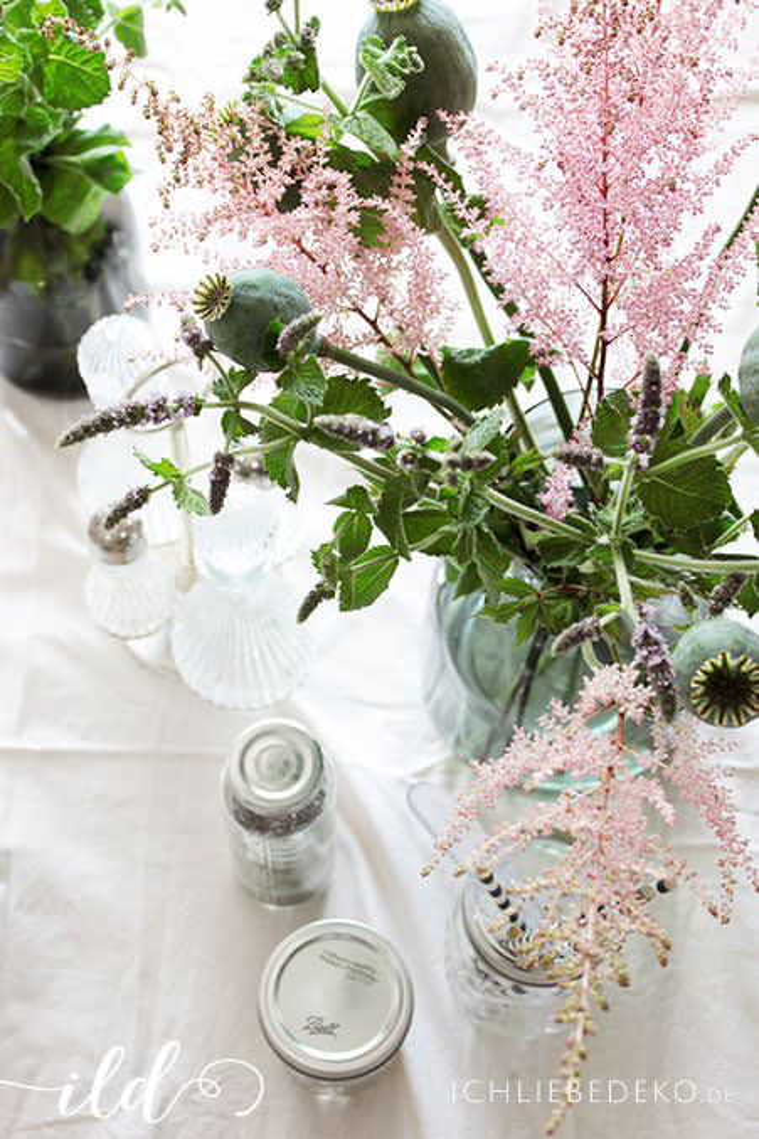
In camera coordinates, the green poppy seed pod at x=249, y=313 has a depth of 58.9 centimetres.
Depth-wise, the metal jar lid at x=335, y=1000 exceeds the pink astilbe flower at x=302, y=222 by 20.6 centimetres.
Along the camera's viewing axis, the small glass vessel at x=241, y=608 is 90.3 centimetres out.
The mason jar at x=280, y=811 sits 82.0 centimetres from the camera.
